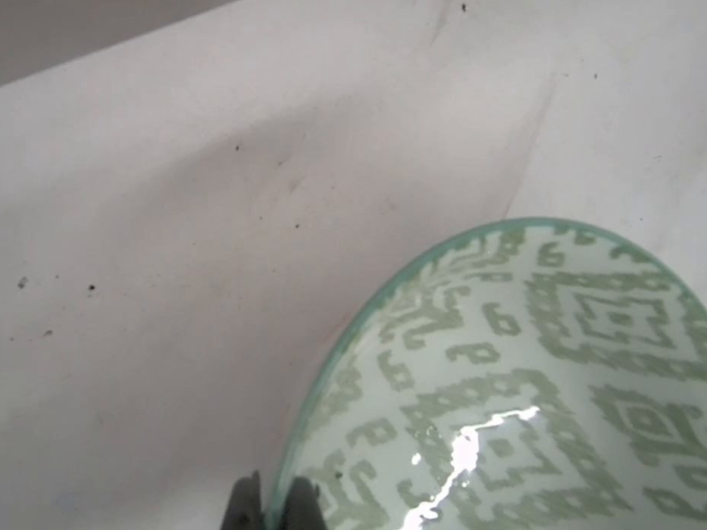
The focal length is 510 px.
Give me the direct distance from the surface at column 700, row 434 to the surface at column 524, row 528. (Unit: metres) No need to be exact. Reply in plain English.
Between the surface at column 700, row 434 and the surface at column 524, row 528, the distance is 0.05 metres.

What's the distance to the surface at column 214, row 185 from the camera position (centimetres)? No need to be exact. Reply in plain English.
The depth of the surface at column 214, row 185 is 14 centimetres.

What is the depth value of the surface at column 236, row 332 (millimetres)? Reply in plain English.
Relative to the camera, the surface at column 236, row 332 sits at a depth of 143 millimetres.

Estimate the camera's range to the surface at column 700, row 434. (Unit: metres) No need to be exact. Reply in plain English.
The z-distance from the camera to the surface at column 700, row 434 is 0.14 metres.

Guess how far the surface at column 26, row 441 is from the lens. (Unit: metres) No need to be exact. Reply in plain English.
The surface at column 26, row 441 is at a depth of 0.12 metres.

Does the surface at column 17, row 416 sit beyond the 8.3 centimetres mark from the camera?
Yes.

